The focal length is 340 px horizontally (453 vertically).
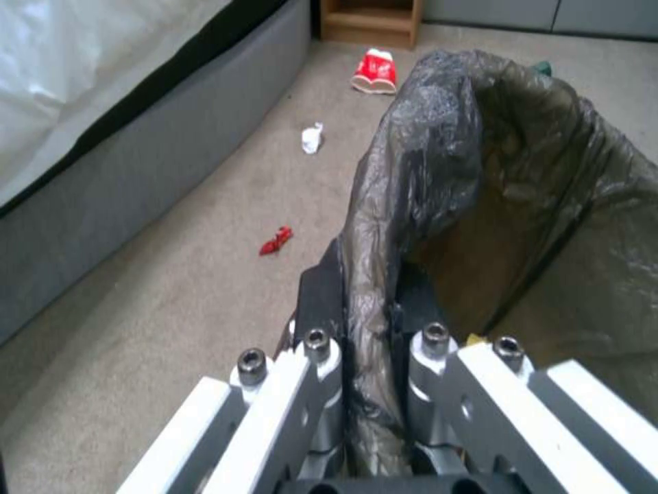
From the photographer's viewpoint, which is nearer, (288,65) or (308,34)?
(288,65)

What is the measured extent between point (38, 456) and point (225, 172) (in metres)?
0.56

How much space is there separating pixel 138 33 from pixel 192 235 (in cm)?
30.6

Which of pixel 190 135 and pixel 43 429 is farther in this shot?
pixel 190 135

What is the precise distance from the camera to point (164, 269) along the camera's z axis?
0.68 meters

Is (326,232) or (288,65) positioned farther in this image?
(288,65)

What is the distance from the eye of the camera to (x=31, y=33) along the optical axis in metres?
0.41

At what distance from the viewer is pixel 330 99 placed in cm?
107.1

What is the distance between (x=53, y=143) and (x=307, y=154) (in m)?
0.55

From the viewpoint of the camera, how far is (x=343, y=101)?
3.467 feet

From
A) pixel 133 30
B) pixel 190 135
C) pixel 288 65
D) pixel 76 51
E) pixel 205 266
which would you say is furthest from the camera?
pixel 288 65

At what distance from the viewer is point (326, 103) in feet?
3.46

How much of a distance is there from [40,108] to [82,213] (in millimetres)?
212

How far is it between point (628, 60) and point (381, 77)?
910 millimetres

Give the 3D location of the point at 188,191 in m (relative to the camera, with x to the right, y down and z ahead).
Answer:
(-0.341, -0.106, 0.812)

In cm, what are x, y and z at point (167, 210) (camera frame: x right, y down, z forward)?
(-37.4, -6.8, 77.7)

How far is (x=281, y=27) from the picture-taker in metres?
0.99

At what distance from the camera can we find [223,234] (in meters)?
0.73

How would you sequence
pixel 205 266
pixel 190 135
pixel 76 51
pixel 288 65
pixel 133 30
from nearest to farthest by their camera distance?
pixel 76 51 → pixel 133 30 → pixel 205 266 → pixel 190 135 → pixel 288 65

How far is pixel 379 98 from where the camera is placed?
3.505ft

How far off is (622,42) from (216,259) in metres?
1.60

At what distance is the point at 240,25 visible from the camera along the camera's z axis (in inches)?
32.84

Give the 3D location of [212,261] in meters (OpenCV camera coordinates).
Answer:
(-0.239, 0.018, 0.690)
